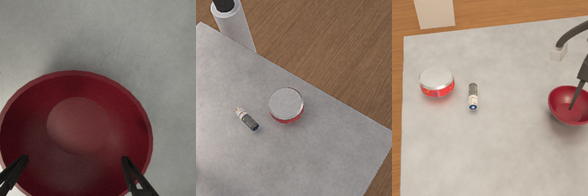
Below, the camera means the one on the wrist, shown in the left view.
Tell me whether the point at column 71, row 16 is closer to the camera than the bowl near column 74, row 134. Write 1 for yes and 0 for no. 1
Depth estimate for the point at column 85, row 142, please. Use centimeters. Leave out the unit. 14.1
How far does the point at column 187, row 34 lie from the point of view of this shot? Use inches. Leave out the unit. 4.9
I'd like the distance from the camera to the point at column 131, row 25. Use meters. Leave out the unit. 0.121
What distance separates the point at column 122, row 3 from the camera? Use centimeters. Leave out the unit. 11.7
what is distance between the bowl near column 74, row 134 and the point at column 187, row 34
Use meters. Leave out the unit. 0.129
